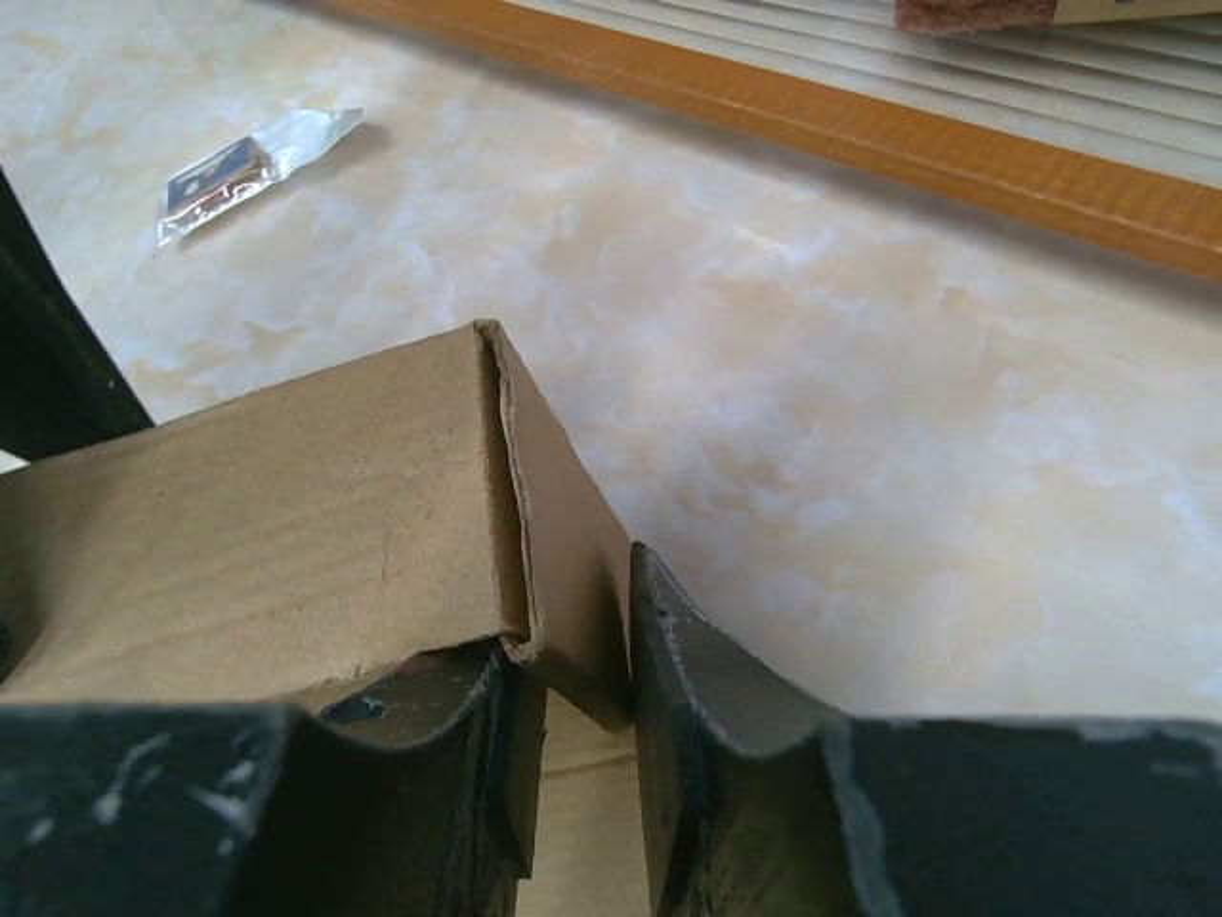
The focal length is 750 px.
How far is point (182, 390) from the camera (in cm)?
25.5
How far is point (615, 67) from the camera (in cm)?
23.6
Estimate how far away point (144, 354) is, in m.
0.269
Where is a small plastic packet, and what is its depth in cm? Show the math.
Position in the image: (287, 144)
Endpoints: (163, 215), (351, 108)
Span in pixels = √((351 - 163)² + (215 - 108)²) = 216 px
Real span ≈ 8.7 cm
Distance from the camera = focal length · real span / span in pixels = 750 · 8.7 / 216 = 30.2 cm
